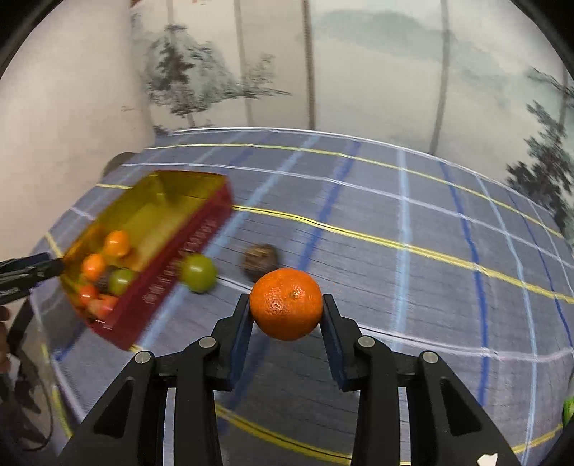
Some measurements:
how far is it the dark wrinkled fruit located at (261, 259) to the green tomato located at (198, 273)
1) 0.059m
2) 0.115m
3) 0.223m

1) 0.059m

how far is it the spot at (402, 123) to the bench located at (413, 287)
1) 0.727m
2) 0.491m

1) 0.727m

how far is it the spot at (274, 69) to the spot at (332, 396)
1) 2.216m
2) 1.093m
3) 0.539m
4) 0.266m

2) 1.093m

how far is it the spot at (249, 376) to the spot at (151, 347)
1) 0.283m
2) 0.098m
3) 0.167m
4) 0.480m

2) 0.098m

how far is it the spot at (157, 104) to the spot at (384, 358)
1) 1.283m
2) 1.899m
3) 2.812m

2) 1.899m

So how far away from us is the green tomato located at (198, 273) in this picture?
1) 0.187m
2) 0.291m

1) 0.187m

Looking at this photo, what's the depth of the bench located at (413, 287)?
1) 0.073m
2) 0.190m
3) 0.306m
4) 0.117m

2) 0.190m

